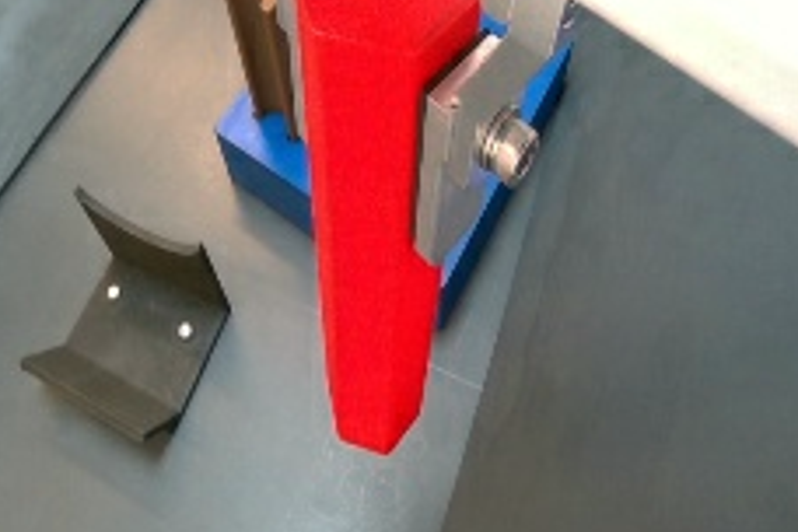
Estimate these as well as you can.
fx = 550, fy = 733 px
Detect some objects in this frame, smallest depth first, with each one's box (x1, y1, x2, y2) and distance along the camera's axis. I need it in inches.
1. black plastic bracket: [21, 189, 231, 441]; 17.3 in
2. blue block: [217, 46, 570, 329]; 17.9 in

